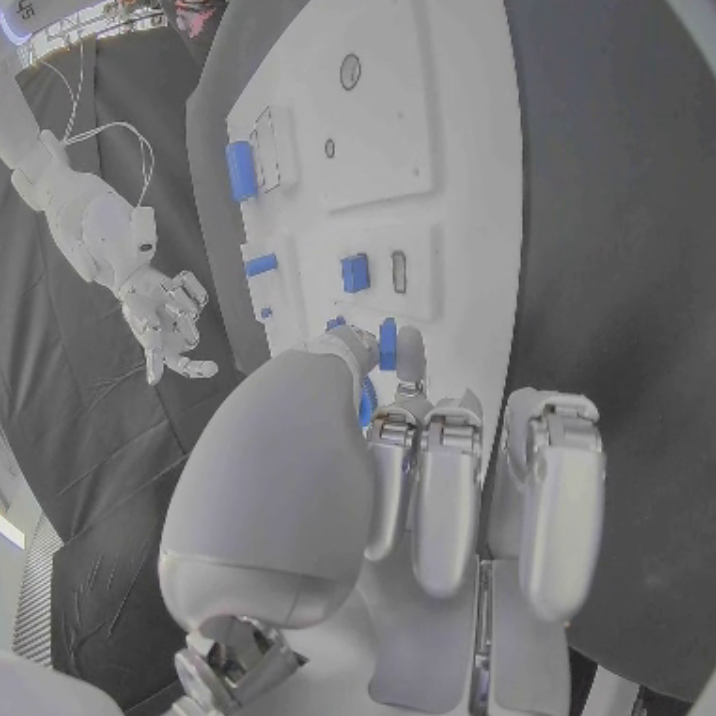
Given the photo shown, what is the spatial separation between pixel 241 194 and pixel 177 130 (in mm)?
1099

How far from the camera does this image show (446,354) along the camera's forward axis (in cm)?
17.9

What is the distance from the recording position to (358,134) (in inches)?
6.19

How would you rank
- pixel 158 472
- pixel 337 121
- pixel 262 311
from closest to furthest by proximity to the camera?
1. pixel 337 121
2. pixel 262 311
3. pixel 158 472

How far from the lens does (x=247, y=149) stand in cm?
26.8

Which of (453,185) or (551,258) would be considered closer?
(551,258)

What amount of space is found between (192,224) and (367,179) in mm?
1245

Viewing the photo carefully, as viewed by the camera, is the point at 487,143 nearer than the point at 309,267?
Yes

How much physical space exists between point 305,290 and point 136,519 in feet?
4.011

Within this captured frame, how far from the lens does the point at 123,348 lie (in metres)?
0.874

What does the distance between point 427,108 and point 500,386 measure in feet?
0.473

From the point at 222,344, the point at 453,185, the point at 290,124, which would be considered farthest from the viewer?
the point at 222,344

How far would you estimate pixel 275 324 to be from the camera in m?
0.361

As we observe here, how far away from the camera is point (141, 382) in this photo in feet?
3.192

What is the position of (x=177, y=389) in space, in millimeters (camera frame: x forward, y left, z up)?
(1171, 987, -128)

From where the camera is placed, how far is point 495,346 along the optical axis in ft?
0.484

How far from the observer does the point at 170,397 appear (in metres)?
1.140

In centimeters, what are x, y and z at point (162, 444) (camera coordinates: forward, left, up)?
(108.2, 105.0, -36.0)

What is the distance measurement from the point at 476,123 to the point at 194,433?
1.609 m

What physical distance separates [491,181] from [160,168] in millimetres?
1342

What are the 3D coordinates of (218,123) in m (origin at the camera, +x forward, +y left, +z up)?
(0.349, 0.246, 0.347)

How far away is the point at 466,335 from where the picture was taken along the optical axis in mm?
161

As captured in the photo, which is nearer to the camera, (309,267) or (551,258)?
(551,258)
